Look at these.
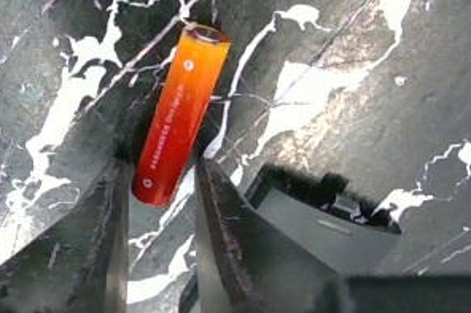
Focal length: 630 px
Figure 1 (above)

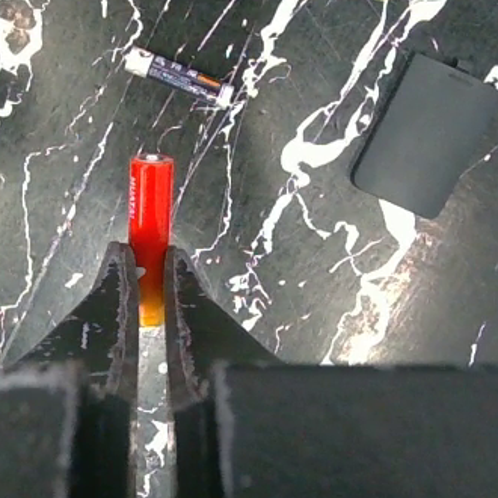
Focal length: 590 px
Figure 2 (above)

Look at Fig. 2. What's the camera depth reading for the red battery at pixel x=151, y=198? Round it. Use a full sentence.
The z-distance from the camera to the red battery at pixel x=151, y=198 is 5 inches.
